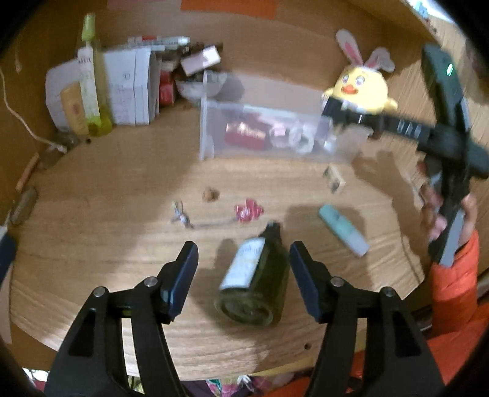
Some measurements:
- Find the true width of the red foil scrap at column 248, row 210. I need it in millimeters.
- 20 millimeters.
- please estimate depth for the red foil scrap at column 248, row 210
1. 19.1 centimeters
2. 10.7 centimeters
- 1. 19.1 centimeters
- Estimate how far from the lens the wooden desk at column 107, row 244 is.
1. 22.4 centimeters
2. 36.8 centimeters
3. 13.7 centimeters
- 3. 13.7 centimeters
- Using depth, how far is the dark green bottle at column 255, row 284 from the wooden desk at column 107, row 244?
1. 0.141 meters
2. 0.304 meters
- 1. 0.141 meters
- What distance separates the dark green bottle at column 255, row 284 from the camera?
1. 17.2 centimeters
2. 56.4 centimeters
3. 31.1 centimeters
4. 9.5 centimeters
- 4. 9.5 centimeters
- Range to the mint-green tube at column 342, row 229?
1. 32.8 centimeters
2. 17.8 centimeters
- 2. 17.8 centimeters
